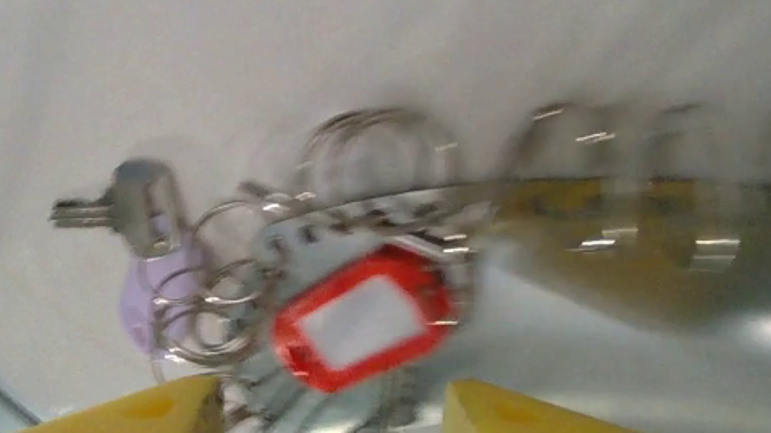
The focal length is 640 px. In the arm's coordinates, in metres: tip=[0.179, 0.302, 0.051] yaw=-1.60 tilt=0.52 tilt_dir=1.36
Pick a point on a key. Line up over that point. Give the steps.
Key: at (139, 205)
Going straight down, the gripper lands at: (421, 299)
Offset right in the picture ≈ -0.078 m
Offset up in the picture ≈ 0.000 m
Picture right, in the arm's axes = (cos(yaw), sin(yaw)) = (cos(-1.60), sin(-1.60)) = (-0.029, -1.000)
Picture up, in the arm's axes = (-sin(yaw), cos(yaw)) = (1.000, -0.029)
Move = offset right × picture right + offset up × picture up = -0.078 × (-0.029, -1.000) + 0.000 × (1.000, -0.029) = (0.002, 0.078) m
Target = tip + move = (0.179, 0.302) + (0.002, 0.078) = (0.181, 0.380) m
Distance to move = √(0.002² + 0.078²) = 0.078 m
Lined up before moving (within 0.02 m)? 0.078 ≥ 0.02, so no
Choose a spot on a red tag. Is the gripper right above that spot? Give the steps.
Red tag: at (380, 311)
Going straight down, the gripper lands at: (421, 299)
Offset right in the picture ≈ -0.009 m
Offset up in the picture ≈ -0.006 m
Picture right, in the arm's axes = (cos(yaw), sin(yaw)) = (cos(-1.60), sin(-1.60)) = (-0.029, -1.000)
Picture up, in the arm's axes = (-sin(yaw), cos(yaw)) = (1.000, -0.029)
Move = offset right × picture right + offset up × picture up = -0.009 × (-0.029, -1.000) + (-0.006) × (1.000, -0.029) = (-0.006, 0.009) m
Target = tip + move = (0.179, 0.302) + (-0.006, 0.009) = (0.173, 0.311) m
Distance to move = √((-0.006)² + 0.009²) = 0.011 m
Lined up (within 0.02 m)? 0.011 < 0.02, so yes
